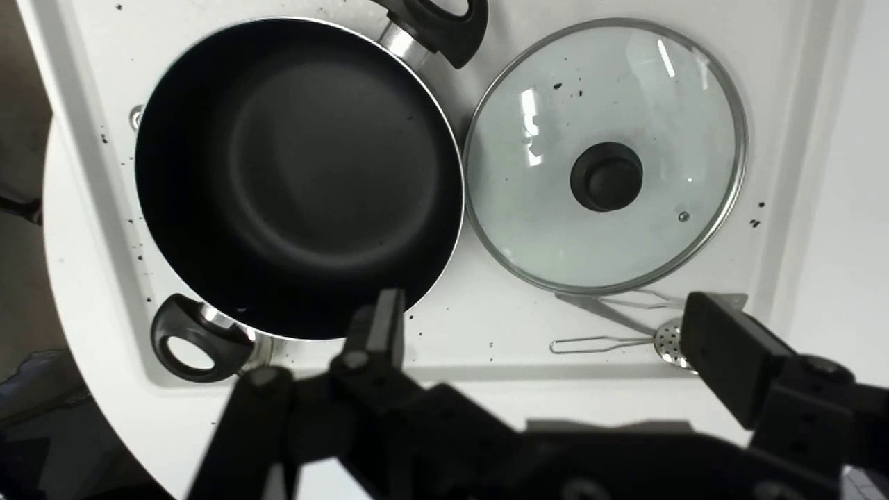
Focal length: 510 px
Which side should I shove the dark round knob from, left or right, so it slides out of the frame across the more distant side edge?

right

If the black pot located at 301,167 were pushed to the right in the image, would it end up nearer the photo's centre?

yes

